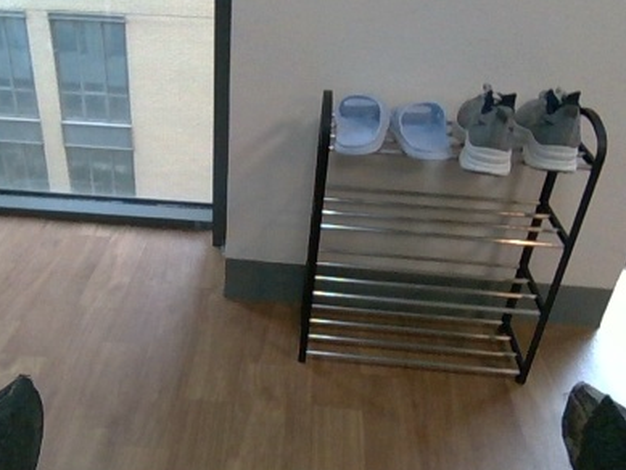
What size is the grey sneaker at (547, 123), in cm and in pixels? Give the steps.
True span: about 13.3 cm
Opposite edges: (547, 90), (547, 169)
Span in the image = 169 - 90 = 79 px
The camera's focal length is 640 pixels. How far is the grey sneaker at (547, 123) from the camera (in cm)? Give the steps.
Depth = focal length * true span / span in the image = 640 * 13.3 / 79 = 107.7 cm
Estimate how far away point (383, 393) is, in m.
1.25
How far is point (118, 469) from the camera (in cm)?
111.3
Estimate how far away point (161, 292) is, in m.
1.55
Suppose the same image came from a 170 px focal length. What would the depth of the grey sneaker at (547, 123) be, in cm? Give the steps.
Depth = focal length * true span / span in the image = 170 * 13.3 / 79 = 28.6 cm
